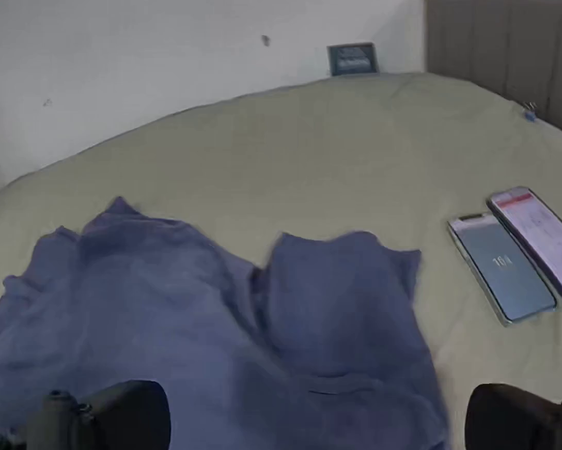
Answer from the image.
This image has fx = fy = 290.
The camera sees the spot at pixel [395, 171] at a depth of 46cm.
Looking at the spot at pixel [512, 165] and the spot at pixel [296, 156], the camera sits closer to the spot at pixel [512, 165].
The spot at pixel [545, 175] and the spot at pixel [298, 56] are 90cm apart.
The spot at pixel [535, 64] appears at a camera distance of 40cm.
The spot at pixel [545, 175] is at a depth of 35cm.
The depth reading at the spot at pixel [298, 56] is 97cm.
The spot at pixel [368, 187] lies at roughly 44cm from the camera.
